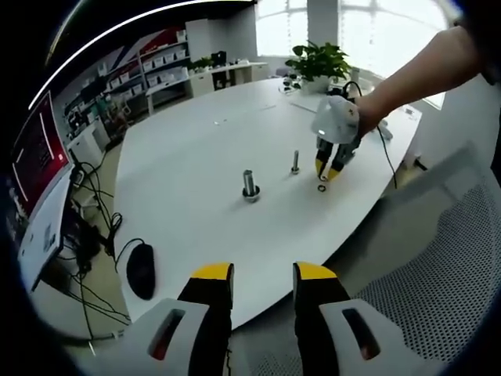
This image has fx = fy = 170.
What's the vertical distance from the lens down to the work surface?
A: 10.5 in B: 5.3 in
A: 10.5 in
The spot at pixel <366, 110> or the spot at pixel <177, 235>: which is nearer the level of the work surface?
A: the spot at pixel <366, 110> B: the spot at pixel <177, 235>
B: the spot at pixel <177, 235>
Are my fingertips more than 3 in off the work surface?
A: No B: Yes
B: Yes
